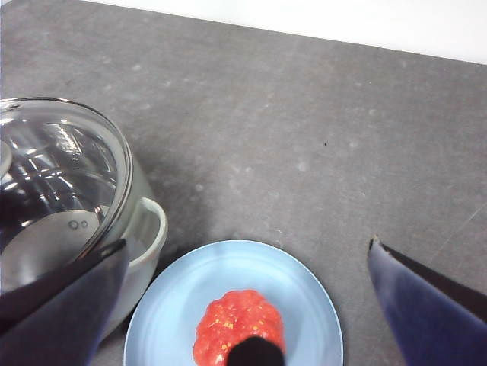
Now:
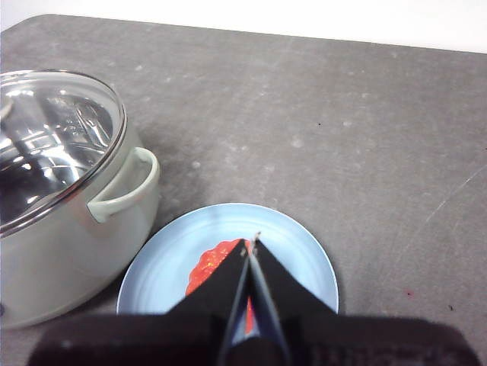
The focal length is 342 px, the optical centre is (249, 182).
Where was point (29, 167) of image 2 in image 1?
[27, 193]
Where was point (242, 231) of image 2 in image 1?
[247, 268]
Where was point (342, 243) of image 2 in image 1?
[347, 284]
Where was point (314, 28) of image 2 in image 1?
[321, 28]
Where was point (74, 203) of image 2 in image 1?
hidden
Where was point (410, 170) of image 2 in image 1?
[416, 202]
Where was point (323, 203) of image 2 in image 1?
[328, 238]
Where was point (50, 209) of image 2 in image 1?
hidden
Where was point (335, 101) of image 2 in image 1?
[342, 117]
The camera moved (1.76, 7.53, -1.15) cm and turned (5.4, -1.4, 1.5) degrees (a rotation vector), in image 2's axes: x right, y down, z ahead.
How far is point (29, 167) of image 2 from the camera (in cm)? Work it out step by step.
In image 1: (27, 193)
Lens distortion: small
With the camera's turn undone = (27, 193) rotated by (-5.4, 1.4, -1.5) degrees = (38, 231)
Parallax in y = 231 - 167 = 64 px
Pixels from centre = 231 - 182 = 49 px
Depth = (focal length * move down - pixels from centre * move ahead) / parallax = (342 * 7.53 - 49 * (-1.15)) / 64 = (2575.26 - (-56.35)) / 64 = 2631.61 / 64 = 41.1 cm
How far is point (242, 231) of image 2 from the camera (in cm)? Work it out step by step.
In image 1: (247, 268)
Lens distortion: small
With the camera's turn undone = (247, 268) rotated by (-5.4, 1.4, -1.5) degrees = (258, 303)
Parallax in y = 303 - 231 = 72 px
Pixels from centre = 303 - 182 = 121 px
Depth = (focal length * move down - pixels from centre * move ahead) / parallax = (342 * 7.53 - 121 * (-1.15)) / 72 = (2575.26 - (-139.15)) / 72 = 2714.41 / 72 = 37.7 cm
